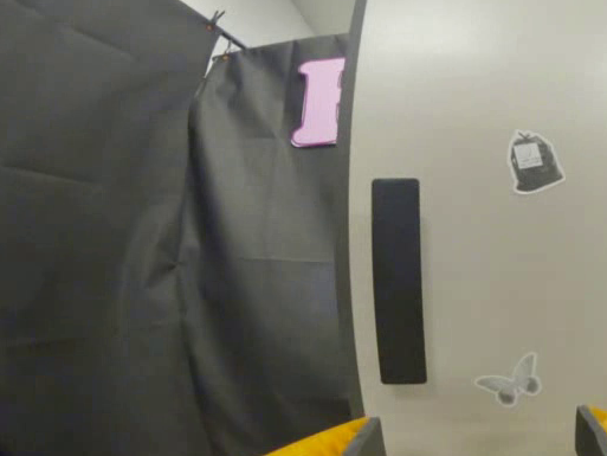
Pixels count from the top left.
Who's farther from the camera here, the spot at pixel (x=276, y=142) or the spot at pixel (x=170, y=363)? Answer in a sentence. Of the spot at pixel (x=276, y=142) and the spot at pixel (x=170, y=363), the one sitting further away is the spot at pixel (x=276, y=142).
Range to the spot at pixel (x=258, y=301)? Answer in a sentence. The camera is separated from the spot at pixel (x=258, y=301) by 106.5 cm.
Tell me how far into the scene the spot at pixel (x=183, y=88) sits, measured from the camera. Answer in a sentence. From where the picture was taken, the spot at pixel (x=183, y=88) is about 123.7 cm away.
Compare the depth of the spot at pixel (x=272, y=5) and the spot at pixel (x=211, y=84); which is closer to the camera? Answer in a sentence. For the spot at pixel (x=272, y=5) versus the spot at pixel (x=211, y=84), closer to the camera is the spot at pixel (x=211, y=84).
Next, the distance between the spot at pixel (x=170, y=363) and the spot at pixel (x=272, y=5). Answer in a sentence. The straight-line distance between the spot at pixel (x=170, y=363) and the spot at pixel (x=272, y=5) is 249.8 cm.
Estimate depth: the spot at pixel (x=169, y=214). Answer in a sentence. Looking through the camera, the spot at pixel (x=169, y=214) is about 114.2 cm away.
